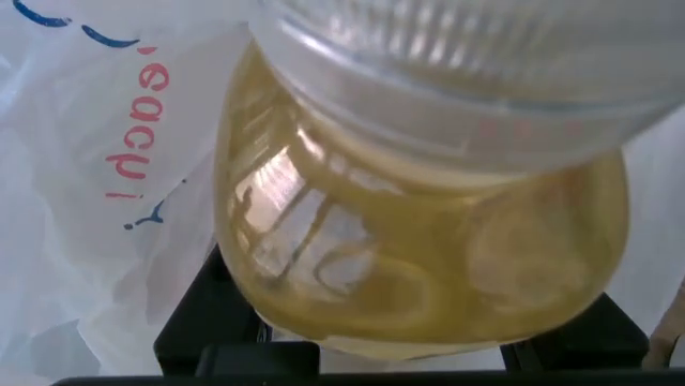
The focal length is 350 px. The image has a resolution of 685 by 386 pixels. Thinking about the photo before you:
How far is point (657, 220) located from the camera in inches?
5.74

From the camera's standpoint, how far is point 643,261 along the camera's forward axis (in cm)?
14.0

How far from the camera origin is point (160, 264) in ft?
0.488

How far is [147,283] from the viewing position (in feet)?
0.485

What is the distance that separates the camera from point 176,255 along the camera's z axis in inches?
5.93

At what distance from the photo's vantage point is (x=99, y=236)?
150mm

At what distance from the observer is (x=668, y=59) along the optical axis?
0.173m
